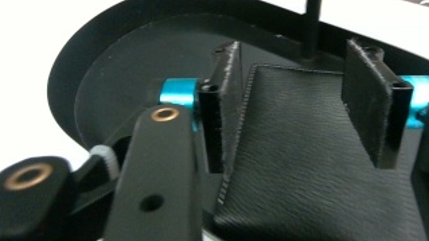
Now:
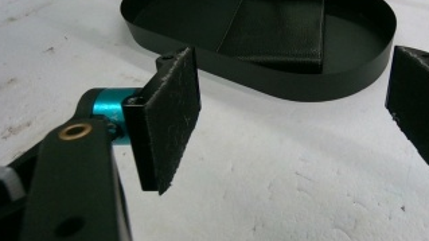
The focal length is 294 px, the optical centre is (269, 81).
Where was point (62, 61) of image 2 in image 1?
out of view
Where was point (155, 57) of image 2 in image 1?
hidden
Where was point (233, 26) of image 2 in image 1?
[245, 127]
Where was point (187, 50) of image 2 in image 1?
on the gripper
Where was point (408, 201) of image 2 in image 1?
out of view
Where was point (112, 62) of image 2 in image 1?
hidden
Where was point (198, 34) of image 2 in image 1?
hidden
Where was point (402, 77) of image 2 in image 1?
on the gripper
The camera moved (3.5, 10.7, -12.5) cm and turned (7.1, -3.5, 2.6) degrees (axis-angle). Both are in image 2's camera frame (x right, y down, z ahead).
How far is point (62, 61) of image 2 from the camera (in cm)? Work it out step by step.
Same point in image 1: out of view, so can't triangulate
Estimated depth ~ 30.1 cm
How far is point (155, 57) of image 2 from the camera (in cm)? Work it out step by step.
Same point in image 1: hidden, so can't triangulate
Estimated depth ~ 29.3 cm
